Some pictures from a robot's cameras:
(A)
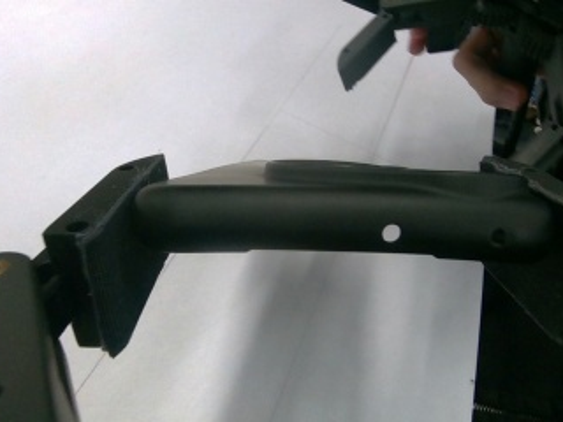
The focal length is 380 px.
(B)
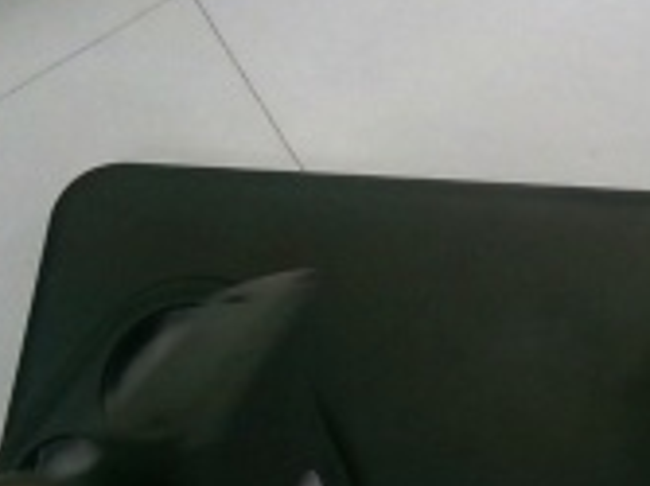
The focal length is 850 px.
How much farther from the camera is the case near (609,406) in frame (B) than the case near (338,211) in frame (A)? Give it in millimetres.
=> 57 millimetres.
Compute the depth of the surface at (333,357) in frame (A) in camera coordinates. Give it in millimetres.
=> Roughly 223 millimetres.
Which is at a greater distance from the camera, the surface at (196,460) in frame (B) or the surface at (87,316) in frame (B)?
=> The surface at (87,316) in frame (B).
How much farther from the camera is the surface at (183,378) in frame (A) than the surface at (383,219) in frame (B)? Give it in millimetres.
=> 47 millimetres.
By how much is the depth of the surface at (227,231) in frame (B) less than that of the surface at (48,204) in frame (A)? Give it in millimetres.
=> 82 millimetres.
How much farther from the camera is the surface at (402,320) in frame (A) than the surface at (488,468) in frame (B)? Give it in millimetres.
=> 109 millimetres.
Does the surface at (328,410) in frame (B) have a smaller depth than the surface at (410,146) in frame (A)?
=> Yes.
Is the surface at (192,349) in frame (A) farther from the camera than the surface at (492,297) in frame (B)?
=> Yes.
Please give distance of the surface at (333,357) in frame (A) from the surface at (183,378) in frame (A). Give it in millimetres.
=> Roughly 84 millimetres.
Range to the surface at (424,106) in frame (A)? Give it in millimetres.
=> Roughly 390 millimetres.
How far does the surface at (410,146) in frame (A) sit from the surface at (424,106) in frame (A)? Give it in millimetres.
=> Roughly 71 millimetres.
